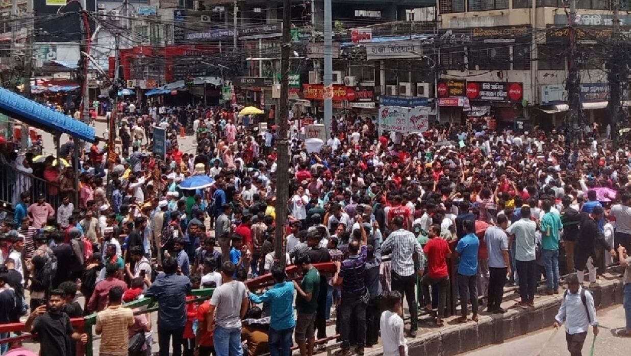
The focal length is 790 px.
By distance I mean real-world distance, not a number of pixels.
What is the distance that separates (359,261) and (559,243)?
191 inches

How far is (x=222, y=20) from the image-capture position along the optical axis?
60.7 m

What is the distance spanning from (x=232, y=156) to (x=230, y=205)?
8854mm

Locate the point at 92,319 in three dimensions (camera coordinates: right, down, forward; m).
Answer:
(-2.22, 1.41, 7.83)

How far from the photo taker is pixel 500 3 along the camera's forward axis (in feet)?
119

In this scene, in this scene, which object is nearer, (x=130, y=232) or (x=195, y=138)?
(x=130, y=232)

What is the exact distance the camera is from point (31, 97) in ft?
108

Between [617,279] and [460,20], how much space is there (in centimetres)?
2688

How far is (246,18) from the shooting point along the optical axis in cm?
5778

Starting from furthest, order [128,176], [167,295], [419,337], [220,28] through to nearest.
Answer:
[220,28] > [128,176] > [419,337] > [167,295]

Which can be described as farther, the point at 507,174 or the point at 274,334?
the point at 507,174

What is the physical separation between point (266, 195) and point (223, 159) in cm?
693

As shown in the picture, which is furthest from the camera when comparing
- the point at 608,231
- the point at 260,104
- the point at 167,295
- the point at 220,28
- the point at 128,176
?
the point at 220,28

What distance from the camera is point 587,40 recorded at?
35.4m

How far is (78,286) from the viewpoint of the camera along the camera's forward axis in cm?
1091

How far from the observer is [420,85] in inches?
1522

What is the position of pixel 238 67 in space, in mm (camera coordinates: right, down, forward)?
(-4732, -6845, 48688)

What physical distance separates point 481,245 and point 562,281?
2671 millimetres

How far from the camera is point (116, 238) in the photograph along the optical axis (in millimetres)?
11977

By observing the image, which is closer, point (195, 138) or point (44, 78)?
point (195, 138)

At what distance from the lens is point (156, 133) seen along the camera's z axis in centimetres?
2067

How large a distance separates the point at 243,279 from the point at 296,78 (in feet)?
58.0

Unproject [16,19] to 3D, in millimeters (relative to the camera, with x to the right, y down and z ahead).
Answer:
(-12161, -6454, 32031)
